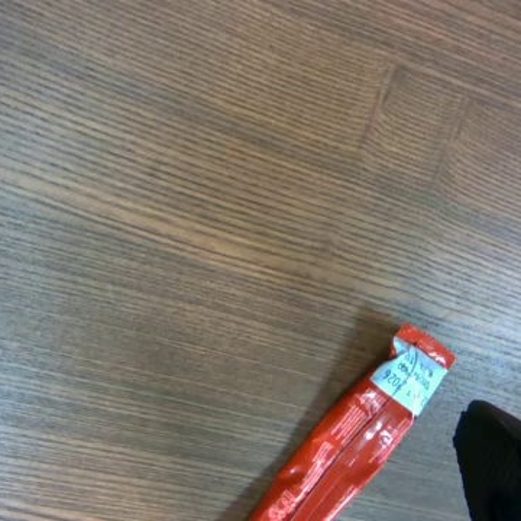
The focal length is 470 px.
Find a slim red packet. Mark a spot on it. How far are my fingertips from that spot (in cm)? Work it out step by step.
Where the fingertips would meet: at (223, 427), depth ≈ 9.5 cm
Slim red packet: at (343, 455), depth ≈ 19.8 cm
Forward = object depth - fingertip depth = 19.8 - 9.5 = 10.3 cm
Right of the fingertips ≈ 5.0 cm
Down from the fingertips ≈ 4.8 cm
Distance = √(forward² + right² + down²) = √(10.3² + 5.0² + 4.8²) = 12.4 cm
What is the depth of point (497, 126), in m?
0.20
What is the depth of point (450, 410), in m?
0.22
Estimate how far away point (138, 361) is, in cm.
19.1
